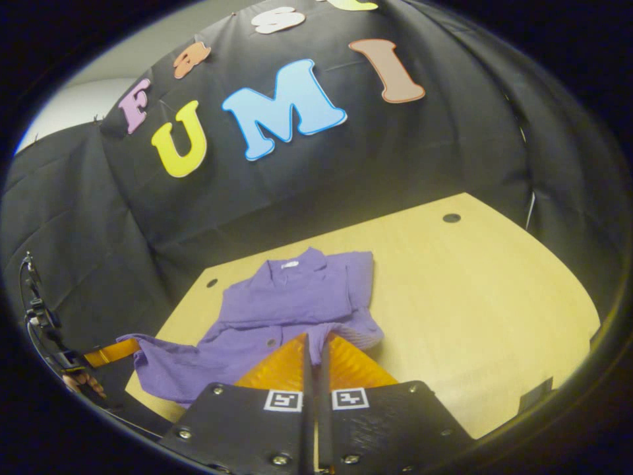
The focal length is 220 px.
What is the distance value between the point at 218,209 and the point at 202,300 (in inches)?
14.80

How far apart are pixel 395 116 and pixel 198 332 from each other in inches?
34.63

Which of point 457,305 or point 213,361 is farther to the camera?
point 213,361

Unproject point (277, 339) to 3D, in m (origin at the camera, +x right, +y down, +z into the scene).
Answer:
(-0.072, 0.212, 0.344)

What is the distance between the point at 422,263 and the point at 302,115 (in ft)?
1.78

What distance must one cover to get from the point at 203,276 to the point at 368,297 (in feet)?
2.29

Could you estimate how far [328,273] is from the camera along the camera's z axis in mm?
500

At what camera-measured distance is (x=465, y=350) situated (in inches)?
7.94

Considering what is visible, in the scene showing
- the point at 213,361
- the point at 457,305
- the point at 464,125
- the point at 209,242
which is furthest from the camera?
the point at 209,242

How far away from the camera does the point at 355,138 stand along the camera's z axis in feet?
1.78

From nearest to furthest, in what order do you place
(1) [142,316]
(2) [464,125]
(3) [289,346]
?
(3) [289,346] → (2) [464,125] → (1) [142,316]

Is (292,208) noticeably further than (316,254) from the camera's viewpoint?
Yes

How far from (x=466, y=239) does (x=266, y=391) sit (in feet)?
1.66

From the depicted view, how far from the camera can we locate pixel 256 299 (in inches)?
18.03

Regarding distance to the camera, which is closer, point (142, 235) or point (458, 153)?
point (458, 153)

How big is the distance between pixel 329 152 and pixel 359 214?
0.24m

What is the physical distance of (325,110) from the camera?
498 mm

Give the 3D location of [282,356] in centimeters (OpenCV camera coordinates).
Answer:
(-2.0, 7.8, 10.4)

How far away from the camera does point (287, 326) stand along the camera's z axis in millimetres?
372

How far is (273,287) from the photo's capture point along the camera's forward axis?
509mm

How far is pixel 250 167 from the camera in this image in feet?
2.07

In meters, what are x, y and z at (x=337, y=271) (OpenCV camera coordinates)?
(0.049, 0.091, 0.493)

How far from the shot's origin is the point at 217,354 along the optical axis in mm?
338
